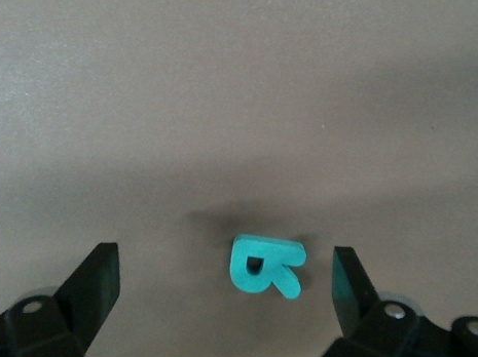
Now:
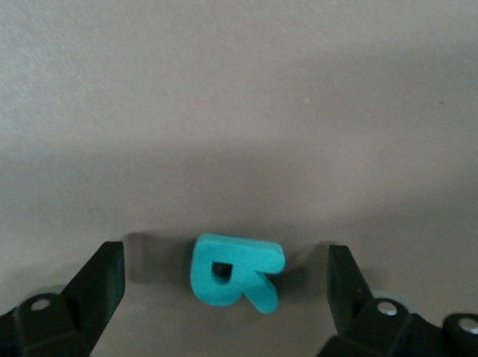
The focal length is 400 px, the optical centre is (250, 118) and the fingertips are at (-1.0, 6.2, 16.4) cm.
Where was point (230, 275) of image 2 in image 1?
[261, 267]
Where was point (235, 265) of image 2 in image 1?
[266, 259]
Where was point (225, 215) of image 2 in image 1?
[248, 215]
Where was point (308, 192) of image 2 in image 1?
[324, 196]
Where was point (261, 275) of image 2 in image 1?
[286, 267]
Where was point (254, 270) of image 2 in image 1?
[281, 263]
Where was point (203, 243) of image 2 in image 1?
[239, 241]
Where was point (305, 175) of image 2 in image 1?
[322, 183]
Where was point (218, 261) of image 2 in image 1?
[252, 255]
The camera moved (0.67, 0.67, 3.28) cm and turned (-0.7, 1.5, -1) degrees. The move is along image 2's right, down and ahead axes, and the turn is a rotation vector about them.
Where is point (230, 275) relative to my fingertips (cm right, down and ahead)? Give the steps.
Same point in image 1: (261, 267)
Lens distortion: small
With the camera's turn undone = (261, 267) rotated by (0.7, -1.5, 1) degrees = (248, 261)
Shift in x = 248 - 230 = 18 px
Pixels from centre = 248 - 250 = -2 px
Depth = (focal length × move right - pixels from centre × move ahead) / shift = (400 × 0.67 - (-2) × 3.28) / 18 = (268 - (-6.56)) / 18 = 274.56 / 18 = 15.3 cm
Right of the camera = (x - centre x) × depth / focal length = (230 - 250) × 15.3 / 400 = -0.8 cm
Down from the camera = (y - centre y) × depth / focal length = (275 - 118) × 15.3 / 400 = 6.0 cm
Offset = (right, down, depth) - fingertips = (-0.8, 6.0, 15.3) - (-1.0, 6.2, 16.4) = (0.2, -0.2, -1.1) cm
Is that point where the fingertips would close? yes
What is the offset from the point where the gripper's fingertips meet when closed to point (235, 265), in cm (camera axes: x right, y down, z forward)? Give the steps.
Same point in image 1: (266, 259)
Lens distortion: small
With the camera's turn undone = (266, 259) rotated by (0.7, -1.5, 1) degrees = (253, 254)
Shift in x = 253 - 235 = 18 px
Pixels from centre = 253 - 250 = 3 px
Depth = (focal length × move right - pixels from centre × move ahead) / shift = (400 × 0.67 - 3 × 3.28) / 18 = (268 - 9.84) / 18 = 258.16 / 18 = 14.3 cm
Right of the camera = (x - centre x) × depth / focal length = (235 - 250) × 14.3 / 400 = -0.5 cm
Down from the camera = (y - centre y) × depth / focal length = (265 - 118) × 14.3 / 400 = 5.3 cm
Offset = (right, down, depth) - fingertips = (-0.5, 5.3, 14.3) - (-1.0, 6.2, 16.4) = (0.5, -0.9, -2.1) cm
Is that point where the fingertips would close? maybe
